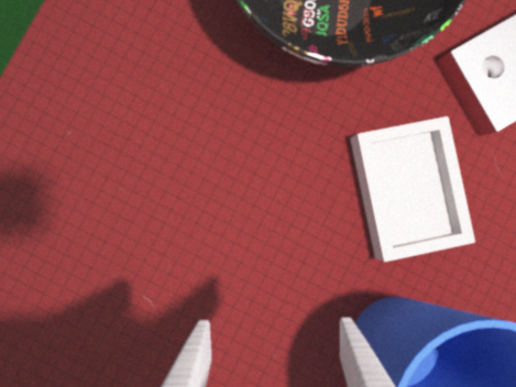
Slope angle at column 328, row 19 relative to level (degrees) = 0
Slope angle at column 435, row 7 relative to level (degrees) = 66
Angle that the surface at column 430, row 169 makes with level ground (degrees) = 0
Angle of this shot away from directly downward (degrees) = 4
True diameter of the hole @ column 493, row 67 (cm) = 1.6
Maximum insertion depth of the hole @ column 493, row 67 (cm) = 1.8
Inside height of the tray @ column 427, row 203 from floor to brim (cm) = 1.2
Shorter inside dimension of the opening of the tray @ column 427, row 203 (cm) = 4.7
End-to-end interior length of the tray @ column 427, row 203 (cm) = 6.9
